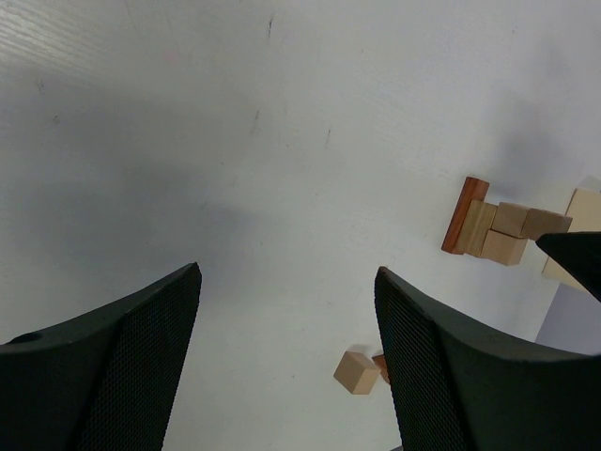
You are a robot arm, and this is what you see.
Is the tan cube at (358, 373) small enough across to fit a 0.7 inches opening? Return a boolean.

false

